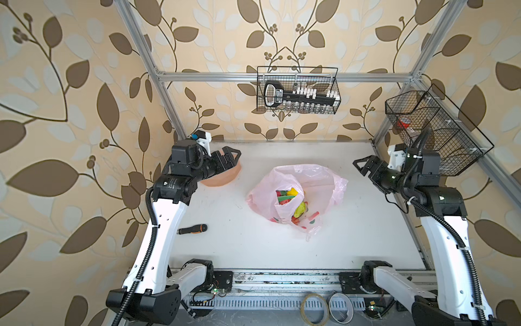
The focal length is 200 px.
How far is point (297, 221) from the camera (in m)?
0.886
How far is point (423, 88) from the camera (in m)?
0.852
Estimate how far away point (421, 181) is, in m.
0.465
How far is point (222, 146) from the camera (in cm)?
122.8
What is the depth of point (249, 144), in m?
1.215
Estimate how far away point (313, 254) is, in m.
0.820
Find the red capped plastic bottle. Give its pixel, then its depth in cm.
(405, 121), 89.3 cm
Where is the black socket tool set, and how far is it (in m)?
(320, 102), 0.866 m
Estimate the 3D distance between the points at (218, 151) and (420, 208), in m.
0.522
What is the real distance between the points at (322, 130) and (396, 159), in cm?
63.3
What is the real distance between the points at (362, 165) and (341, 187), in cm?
51.9
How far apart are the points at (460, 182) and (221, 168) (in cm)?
84.2
